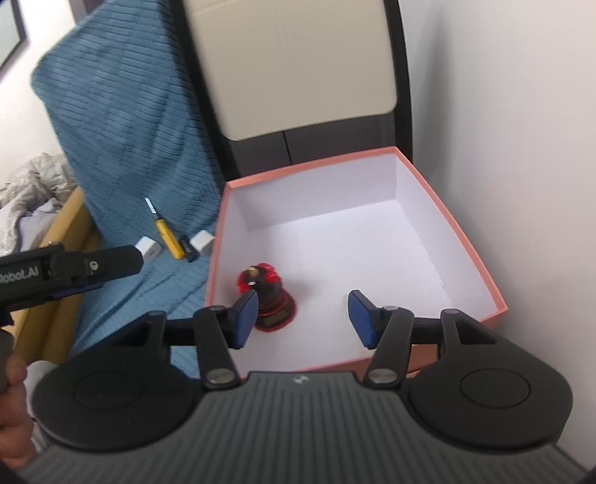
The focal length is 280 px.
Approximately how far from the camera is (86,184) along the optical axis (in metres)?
0.439

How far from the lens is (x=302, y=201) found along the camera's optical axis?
0.474 m

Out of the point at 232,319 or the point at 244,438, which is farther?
the point at 232,319

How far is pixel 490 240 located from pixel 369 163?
0.261 m

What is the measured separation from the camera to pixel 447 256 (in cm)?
33.6

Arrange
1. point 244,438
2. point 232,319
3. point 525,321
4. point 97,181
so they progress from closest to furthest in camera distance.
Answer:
point 244,438
point 232,319
point 525,321
point 97,181

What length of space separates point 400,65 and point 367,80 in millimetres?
63

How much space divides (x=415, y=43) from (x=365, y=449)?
26.08 inches

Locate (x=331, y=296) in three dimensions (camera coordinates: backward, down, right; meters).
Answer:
(-0.383, 0.089, 0.039)

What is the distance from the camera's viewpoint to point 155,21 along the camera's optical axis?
11.06 inches

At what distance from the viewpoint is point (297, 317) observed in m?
0.367

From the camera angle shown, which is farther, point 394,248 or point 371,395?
point 394,248

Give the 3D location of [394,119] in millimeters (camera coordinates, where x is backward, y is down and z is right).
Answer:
(-412, -189, 150)

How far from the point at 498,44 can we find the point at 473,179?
256mm

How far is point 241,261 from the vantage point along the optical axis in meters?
0.408

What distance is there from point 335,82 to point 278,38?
117 mm

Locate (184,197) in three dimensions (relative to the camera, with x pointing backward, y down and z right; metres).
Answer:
(-0.484, -0.068, -0.226)

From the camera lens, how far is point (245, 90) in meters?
0.381

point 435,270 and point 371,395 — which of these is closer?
point 371,395

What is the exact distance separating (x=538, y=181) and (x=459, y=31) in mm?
275

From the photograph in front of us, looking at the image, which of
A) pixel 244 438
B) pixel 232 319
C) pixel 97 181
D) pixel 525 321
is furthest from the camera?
pixel 97 181

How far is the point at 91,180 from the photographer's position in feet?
1.428

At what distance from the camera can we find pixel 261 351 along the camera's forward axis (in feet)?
1.105
